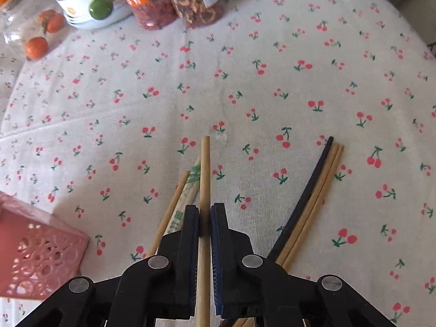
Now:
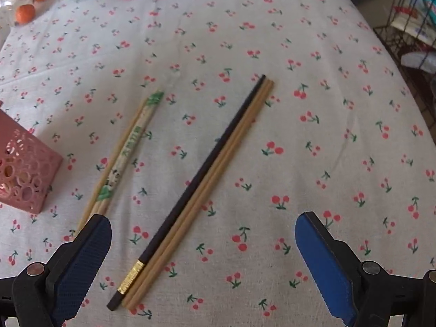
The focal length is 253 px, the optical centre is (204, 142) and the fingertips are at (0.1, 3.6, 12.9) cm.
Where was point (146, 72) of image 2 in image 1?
[183, 132]
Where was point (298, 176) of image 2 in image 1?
[373, 268]
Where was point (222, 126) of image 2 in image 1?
[285, 211]
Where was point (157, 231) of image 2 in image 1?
out of view
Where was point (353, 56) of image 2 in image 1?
[426, 102]
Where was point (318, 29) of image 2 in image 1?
[384, 66]
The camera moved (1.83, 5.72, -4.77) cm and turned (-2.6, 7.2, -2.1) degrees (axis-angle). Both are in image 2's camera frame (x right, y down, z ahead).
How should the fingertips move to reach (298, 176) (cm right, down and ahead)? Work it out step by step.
Same point in image 1: (373, 268)
Lens distortion: too large to triangulate
Depth by eye ≈ 19.4 cm
Right of the camera ≈ 7.6 cm
Down from the camera ≈ 2.7 cm
From the fingertips = (right, down, depth) - fingertips = (7.6, 2.7, 19.4) - (0.1, 3.6, 12.9) = (7.5, -0.9, 6.5) cm
If I closed now, would that point be between the fingertips? no
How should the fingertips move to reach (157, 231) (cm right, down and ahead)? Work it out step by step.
Same point in image 1: out of view, so can't triangulate
Depth by eye ≈ 18.9 cm
Right of the camera ≈ -3.7 cm
Down from the camera ≈ 7.0 cm
From the fingertips = (right, down, depth) - fingertips = (-3.7, 7.0, 18.9) - (0.1, 3.6, 12.9) = (-3.8, 3.4, 6.0) cm
If I closed now, would that point be between the fingertips? no
